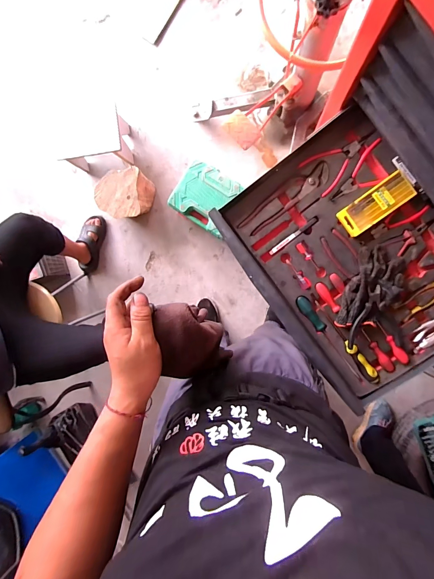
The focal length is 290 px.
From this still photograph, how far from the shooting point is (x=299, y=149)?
2.252 ft

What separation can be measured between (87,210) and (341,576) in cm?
167.1

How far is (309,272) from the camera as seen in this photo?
701mm

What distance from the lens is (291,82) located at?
100.1 centimetres

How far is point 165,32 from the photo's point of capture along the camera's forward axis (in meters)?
1.361

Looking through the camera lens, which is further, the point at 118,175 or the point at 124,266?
the point at 124,266

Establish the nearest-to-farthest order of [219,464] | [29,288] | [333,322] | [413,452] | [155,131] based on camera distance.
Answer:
[219,464], [333,322], [29,288], [413,452], [155,131]

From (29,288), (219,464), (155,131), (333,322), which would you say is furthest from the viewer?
(155,131)

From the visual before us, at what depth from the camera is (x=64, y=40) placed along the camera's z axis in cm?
141.5

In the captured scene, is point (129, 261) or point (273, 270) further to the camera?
point (129, 261)

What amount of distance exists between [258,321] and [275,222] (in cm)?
80.3

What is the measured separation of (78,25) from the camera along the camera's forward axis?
141.2 cm

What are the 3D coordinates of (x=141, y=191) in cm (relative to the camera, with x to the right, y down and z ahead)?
(-33.0, -42.5, 128.3)

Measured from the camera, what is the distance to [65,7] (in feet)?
4.627

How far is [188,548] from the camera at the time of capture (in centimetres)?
22.4

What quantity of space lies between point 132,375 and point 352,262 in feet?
1.822

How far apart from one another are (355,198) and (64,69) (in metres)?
1.541

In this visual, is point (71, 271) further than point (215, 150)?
Yes

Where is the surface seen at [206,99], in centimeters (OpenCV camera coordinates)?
(-5.0, -86.7, 134.3)

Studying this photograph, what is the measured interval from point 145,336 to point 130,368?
0.040 meters

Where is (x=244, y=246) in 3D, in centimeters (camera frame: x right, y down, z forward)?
(6.3, -10.0, 68.6)

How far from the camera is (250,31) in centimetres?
127.4

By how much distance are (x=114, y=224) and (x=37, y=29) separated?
1000 millimetres
